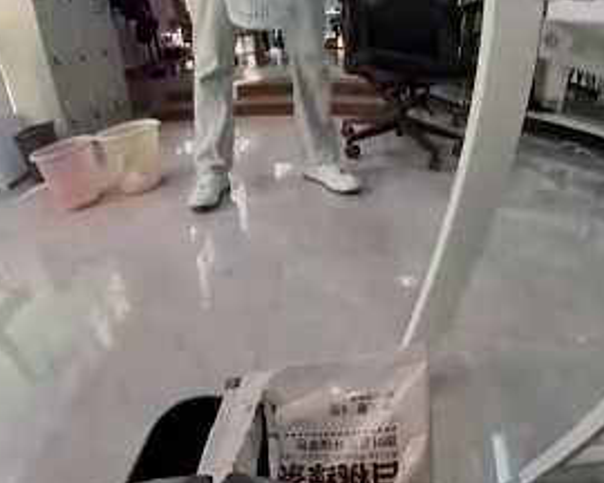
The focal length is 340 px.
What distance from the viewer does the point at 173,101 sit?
2.778 meters

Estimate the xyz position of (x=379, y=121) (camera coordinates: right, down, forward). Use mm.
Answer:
(386, -589, 1702)

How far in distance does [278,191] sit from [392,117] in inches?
31.23

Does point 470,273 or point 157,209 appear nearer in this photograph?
point 470,273

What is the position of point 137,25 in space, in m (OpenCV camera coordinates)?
(-1.511, -2.258, 2.969)

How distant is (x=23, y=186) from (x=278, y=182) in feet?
4.964

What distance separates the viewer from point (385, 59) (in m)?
1.446

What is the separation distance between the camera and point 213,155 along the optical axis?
1199 mm

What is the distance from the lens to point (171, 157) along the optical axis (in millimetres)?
1740

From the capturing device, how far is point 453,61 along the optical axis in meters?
1.446

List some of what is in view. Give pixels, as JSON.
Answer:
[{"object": "white packet", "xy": [352, 423]}]

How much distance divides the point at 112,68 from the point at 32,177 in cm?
129.3

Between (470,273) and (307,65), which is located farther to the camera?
(307,65)

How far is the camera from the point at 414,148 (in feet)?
6.069

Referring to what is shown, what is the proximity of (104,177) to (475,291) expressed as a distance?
1.509 metres

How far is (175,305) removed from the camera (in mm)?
752

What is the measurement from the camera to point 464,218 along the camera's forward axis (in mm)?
385

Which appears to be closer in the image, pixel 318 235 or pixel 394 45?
pixel 318 235
